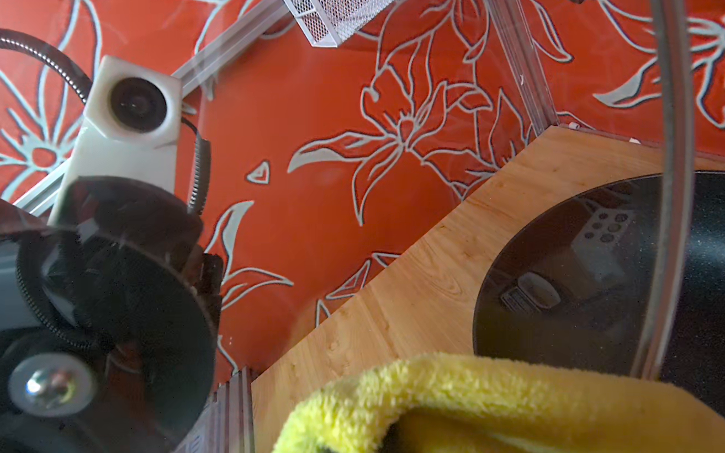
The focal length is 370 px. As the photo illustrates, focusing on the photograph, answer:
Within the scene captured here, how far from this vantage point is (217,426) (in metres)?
0.649

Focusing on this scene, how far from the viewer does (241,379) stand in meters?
0.701

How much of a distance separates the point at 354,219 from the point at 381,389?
0.608 metres

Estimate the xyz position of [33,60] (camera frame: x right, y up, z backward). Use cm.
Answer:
(-41.4, 19.6, -46.1)

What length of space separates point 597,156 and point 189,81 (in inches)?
24.10

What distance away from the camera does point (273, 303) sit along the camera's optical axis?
697 mm

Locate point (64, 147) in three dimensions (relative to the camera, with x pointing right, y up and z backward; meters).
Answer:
(-0.408, 0.102, -0.505)

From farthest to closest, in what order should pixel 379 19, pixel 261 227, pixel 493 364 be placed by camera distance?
pixel 261 227 > pixel 379 19 > pixel 493 364

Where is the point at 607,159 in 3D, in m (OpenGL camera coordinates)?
(0.369, 0.095, -0.551)

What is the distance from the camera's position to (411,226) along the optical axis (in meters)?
0.733

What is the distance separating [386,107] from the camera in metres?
0.634

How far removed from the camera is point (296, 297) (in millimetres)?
707

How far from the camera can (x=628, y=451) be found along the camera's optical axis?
0.089m

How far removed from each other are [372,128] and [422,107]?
3.89 inches

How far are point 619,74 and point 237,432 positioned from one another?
776mm

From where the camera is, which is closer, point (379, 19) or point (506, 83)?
point (379, 19)

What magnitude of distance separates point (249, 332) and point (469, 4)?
67.1 centimetres

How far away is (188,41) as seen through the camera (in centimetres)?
50.6

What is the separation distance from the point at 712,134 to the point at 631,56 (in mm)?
136

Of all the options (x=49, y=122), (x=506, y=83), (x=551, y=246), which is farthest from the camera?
(x=506, y=83)

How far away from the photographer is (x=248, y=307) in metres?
0.683

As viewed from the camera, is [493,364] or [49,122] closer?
[493,364]

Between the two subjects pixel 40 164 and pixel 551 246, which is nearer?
pixel 551 246
